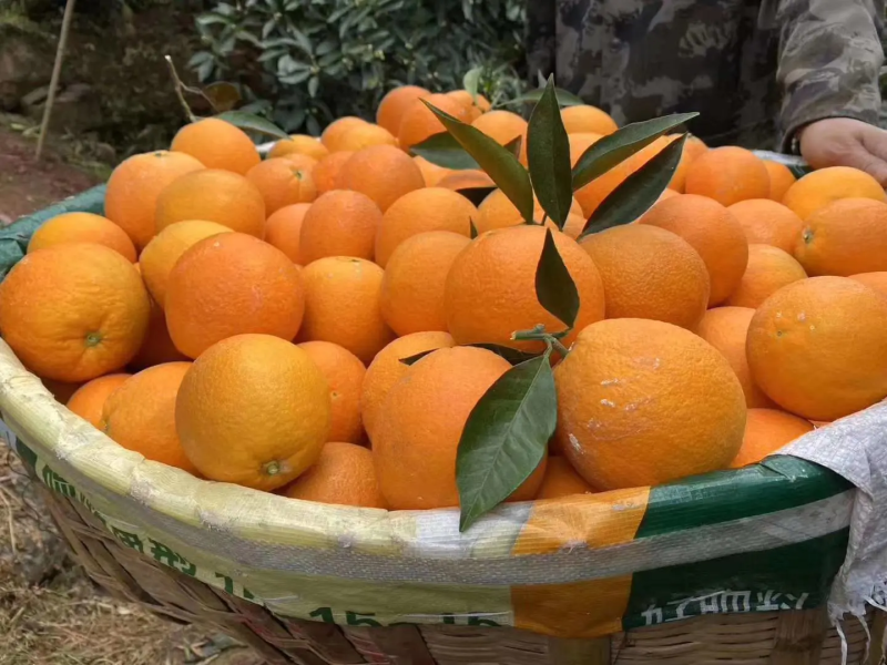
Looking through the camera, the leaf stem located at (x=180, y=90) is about 957mm away.
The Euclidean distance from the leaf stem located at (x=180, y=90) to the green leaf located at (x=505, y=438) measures 604mm.
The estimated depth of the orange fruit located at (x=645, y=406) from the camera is 474mm.
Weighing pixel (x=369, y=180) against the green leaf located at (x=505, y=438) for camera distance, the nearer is the green leaf located at (x=505, y=438).
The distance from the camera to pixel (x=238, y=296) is 585mm.
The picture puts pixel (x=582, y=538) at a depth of 449mm.
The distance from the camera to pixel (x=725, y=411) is 482mm.
